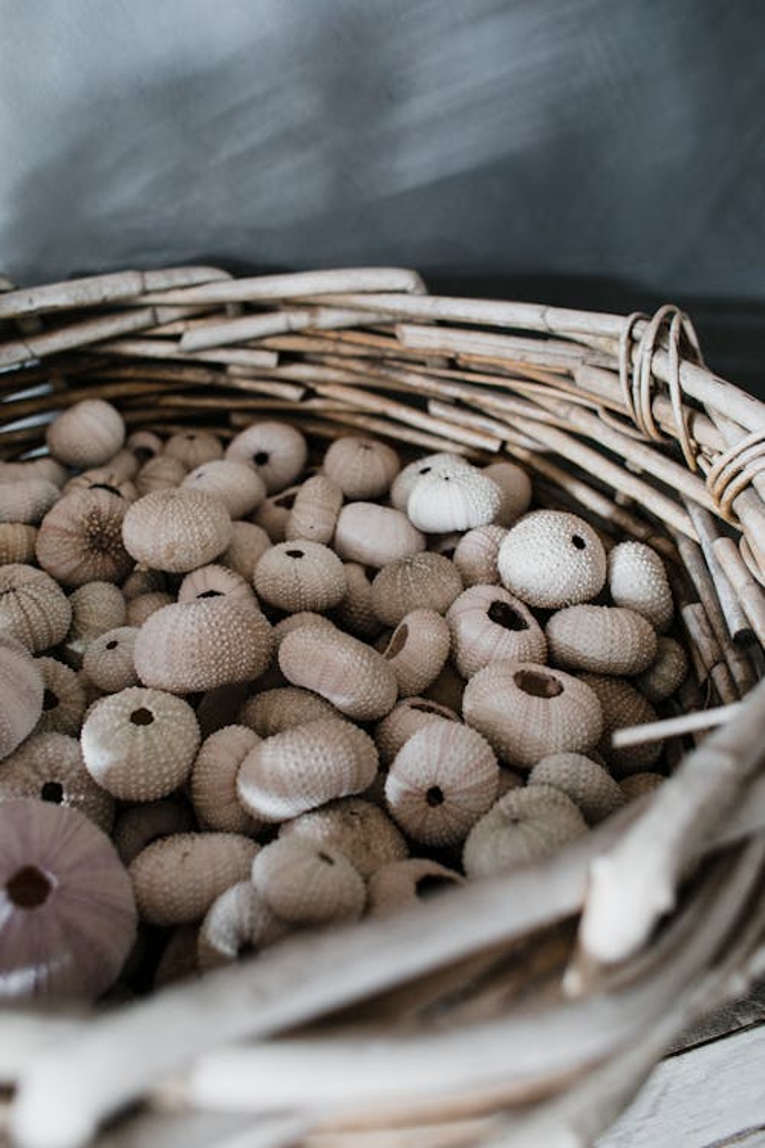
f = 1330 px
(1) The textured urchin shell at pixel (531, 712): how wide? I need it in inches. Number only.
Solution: 1.7
